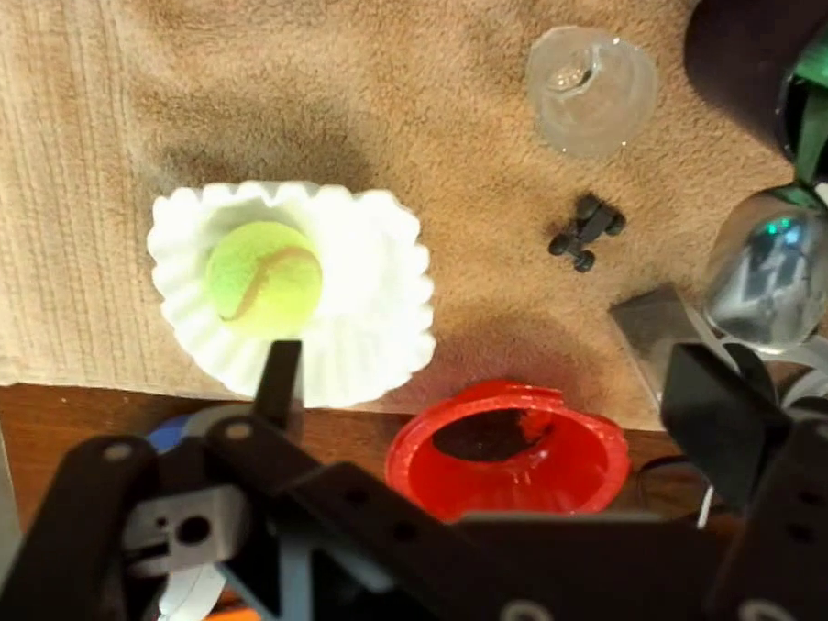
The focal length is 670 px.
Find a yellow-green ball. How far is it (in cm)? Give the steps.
Location: (264, 280)
Endpoints: (246, 338), (280, 222)
Size in the image = √((280 - 246)² + (338 - 222)²) = 121 px
True size ≈ 6.4 cm
Depth = focal length × true size / size in the image = 670 × 6.4 / 121 = 35.4 cm
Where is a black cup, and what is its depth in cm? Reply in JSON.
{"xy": [748, 49], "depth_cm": 27.6}
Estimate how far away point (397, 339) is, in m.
0.370
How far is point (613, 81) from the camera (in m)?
0.308
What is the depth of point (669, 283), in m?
0.398
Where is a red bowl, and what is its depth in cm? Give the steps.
Location: (610, 474)
Endpoints: (388, 455), (627, 443)
Size in the image = √((627 - 388)² + (455 - 443)²) = 239 px
True size ≈ 14.2 cm
Depth = focal length × true size / size in the image = 670 × 14.2 / 239 = 39.8 cm
